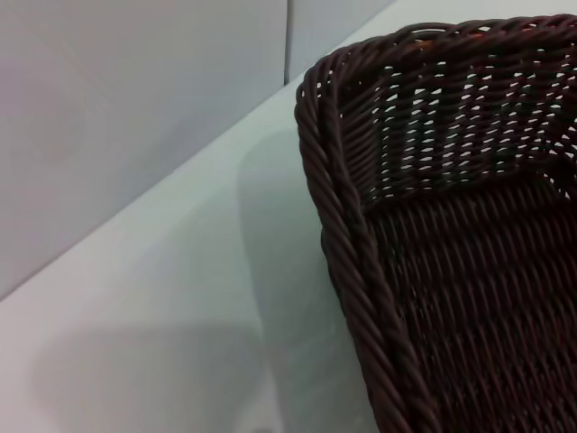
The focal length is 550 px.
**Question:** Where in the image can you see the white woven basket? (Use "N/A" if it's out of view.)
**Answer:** N/A

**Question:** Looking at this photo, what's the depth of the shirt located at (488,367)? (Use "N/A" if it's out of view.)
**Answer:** N/A

